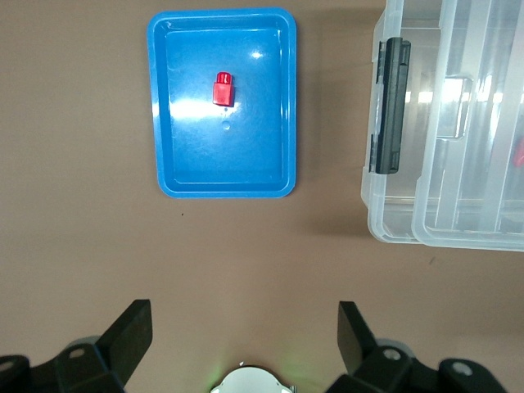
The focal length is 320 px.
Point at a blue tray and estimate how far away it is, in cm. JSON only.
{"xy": [217, 151], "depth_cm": 62.2}
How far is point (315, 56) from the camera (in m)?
0.58
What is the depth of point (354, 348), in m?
0.12
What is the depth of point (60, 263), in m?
0.69
